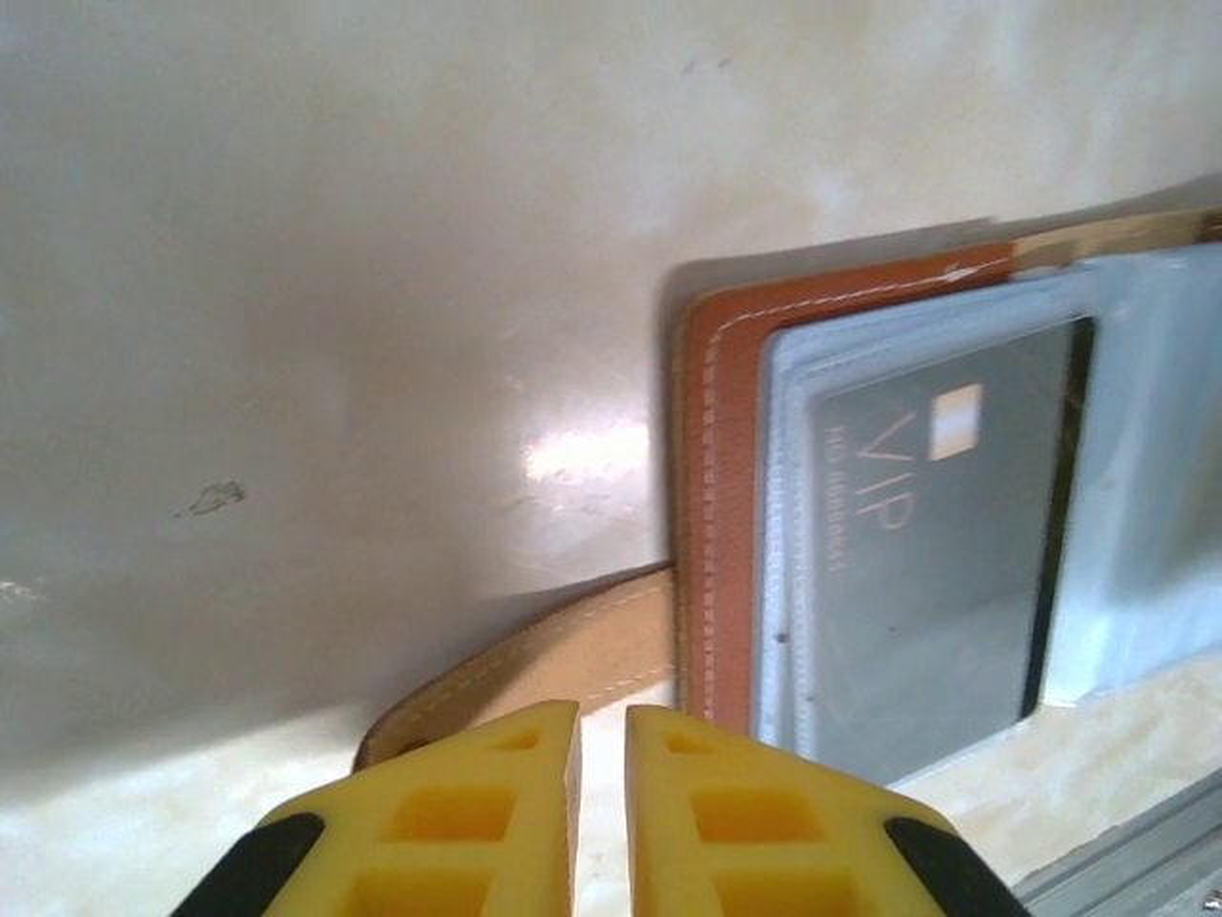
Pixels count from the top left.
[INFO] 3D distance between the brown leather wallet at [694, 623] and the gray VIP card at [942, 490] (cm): 4.5
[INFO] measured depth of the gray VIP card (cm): 12.0
